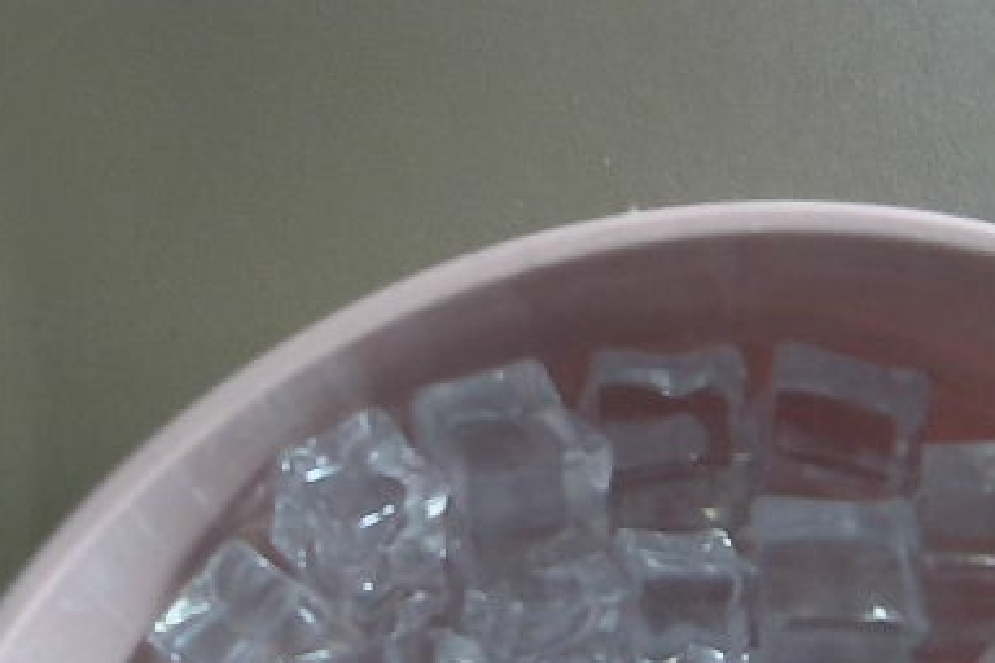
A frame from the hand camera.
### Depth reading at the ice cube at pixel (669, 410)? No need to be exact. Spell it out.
eighteen centimetres

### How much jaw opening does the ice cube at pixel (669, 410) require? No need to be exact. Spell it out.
two centimetres

